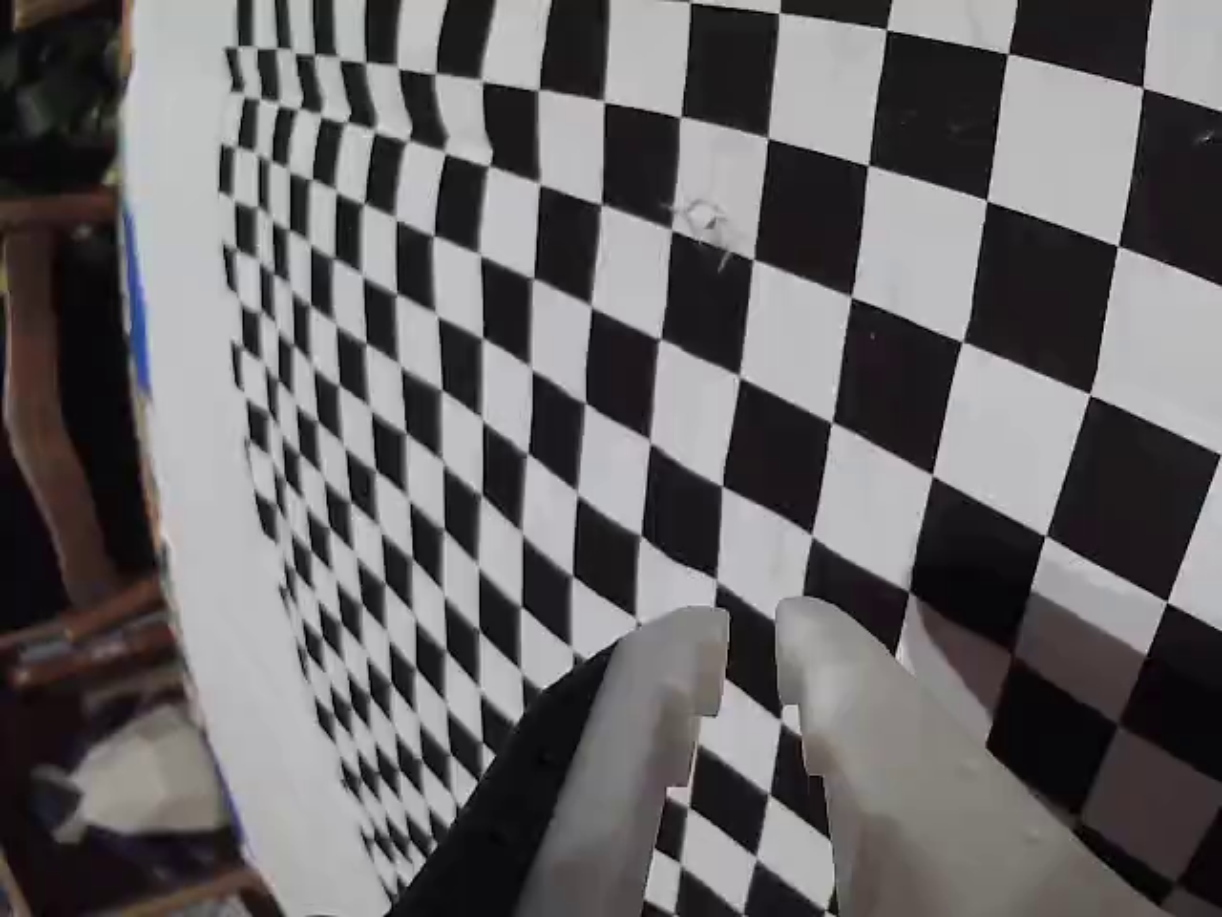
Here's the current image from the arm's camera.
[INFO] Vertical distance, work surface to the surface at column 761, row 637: 0 millimetres.
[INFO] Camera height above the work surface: 119 millimetres.
